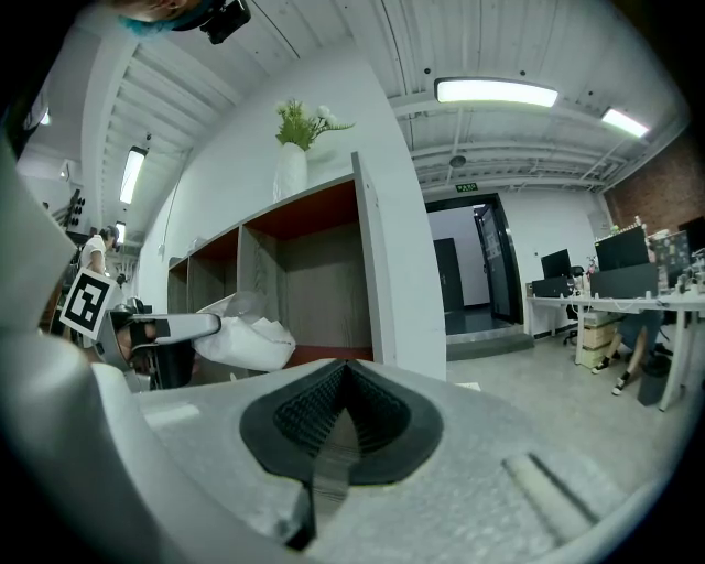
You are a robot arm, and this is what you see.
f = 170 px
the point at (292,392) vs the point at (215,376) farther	The point at (215,376)
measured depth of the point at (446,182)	229 centimeters
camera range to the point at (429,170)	212 centimeters
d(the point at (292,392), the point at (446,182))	318 centimeters
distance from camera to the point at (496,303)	255 centimeters
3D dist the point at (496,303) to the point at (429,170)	264 centimeters
